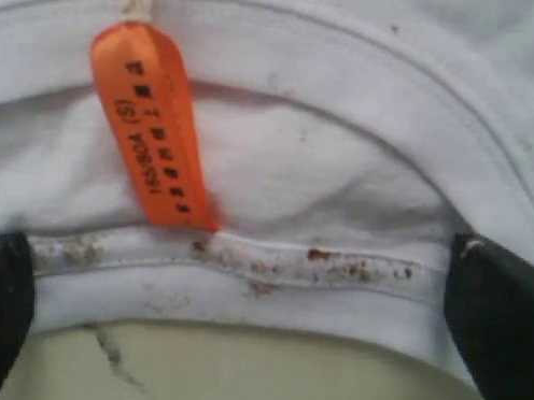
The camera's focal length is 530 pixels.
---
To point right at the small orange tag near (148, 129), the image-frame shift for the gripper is up.
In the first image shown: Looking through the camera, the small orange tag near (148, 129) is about 4.0 inches away.
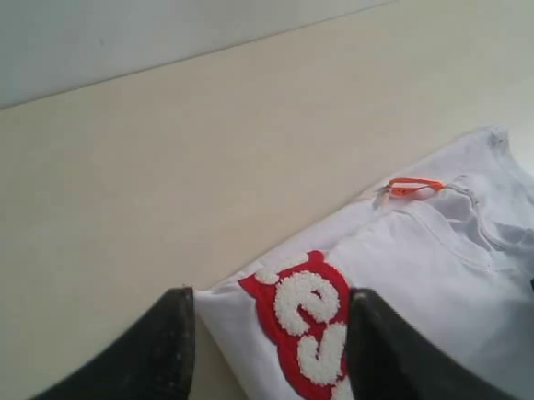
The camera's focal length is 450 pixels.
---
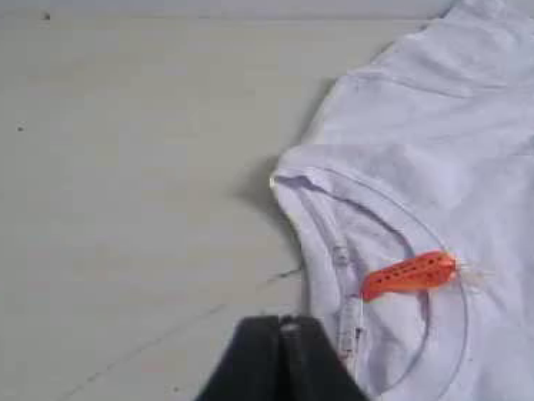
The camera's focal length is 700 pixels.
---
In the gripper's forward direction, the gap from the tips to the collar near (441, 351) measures 7.3 inches.
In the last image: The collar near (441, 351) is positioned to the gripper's right.
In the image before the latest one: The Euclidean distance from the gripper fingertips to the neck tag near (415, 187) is 12.7 inches.
